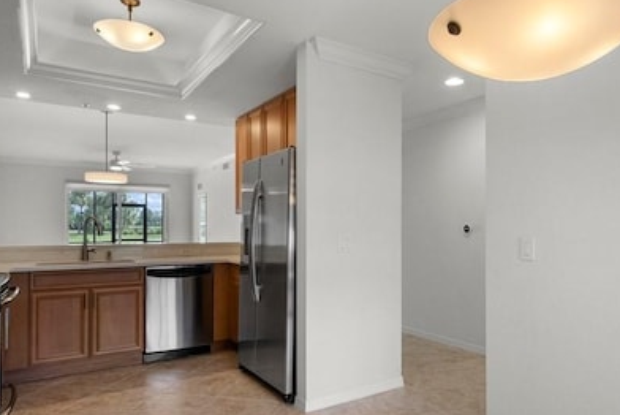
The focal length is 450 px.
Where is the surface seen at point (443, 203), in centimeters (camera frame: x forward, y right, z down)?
(467, 143, -4)

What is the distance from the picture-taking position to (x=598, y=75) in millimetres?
2047

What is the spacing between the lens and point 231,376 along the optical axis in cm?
372

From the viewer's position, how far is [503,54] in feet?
3.78

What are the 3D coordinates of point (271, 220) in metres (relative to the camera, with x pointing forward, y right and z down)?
(3.34, -0.27, 0.10)

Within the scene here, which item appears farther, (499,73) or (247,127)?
(247,127)

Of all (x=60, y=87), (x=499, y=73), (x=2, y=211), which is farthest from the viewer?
(x=2, y=211)

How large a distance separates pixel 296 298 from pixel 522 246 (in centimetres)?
151

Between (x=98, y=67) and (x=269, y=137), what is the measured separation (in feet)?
4.73

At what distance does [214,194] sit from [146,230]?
8.05 feet

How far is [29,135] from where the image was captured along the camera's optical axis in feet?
24.7

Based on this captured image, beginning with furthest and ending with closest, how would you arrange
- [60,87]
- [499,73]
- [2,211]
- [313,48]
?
[2,211], [60,87], [313,48], [499,73]

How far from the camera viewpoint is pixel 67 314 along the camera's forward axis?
3867 mm

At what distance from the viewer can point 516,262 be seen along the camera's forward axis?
2.37 meters

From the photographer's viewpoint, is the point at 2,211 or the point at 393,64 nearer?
the point at 393,64

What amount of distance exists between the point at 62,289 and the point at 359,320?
247 centimetres

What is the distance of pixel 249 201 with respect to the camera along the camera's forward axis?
12.1ft

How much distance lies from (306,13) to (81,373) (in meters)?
3.36

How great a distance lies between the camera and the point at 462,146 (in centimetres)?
445

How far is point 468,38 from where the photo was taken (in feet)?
3.72

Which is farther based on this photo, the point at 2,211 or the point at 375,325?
the point at 2,211

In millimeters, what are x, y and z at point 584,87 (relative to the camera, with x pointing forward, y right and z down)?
(2109, 1339, -579)

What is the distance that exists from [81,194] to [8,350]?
750 centimetres
